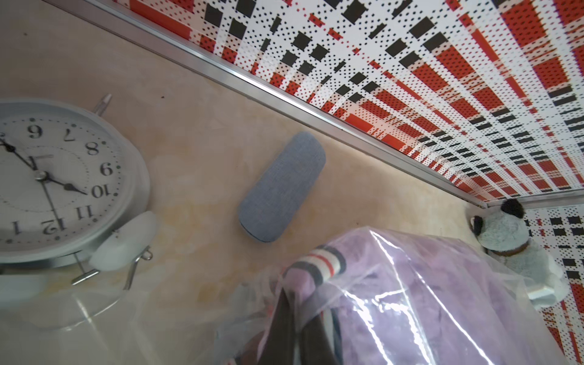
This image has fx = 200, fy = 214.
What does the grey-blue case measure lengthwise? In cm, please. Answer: 15.6 centimeters
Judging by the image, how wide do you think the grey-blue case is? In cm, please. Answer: 6.2 centimeters
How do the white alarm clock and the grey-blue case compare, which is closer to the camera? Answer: The white alarm clock
